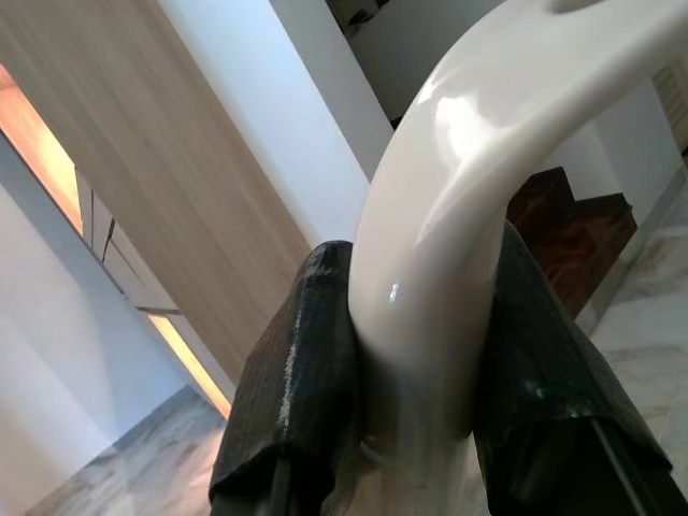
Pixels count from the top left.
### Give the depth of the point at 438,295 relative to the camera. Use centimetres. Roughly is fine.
Around 6 cm

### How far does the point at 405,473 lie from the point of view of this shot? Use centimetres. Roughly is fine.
Around 8 cm

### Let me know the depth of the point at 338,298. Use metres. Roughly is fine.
Around 0.07 m

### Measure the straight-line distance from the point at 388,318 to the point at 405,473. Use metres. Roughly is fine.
Around 0.03 m

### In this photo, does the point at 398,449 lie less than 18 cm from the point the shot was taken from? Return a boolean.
True

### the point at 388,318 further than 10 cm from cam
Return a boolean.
False

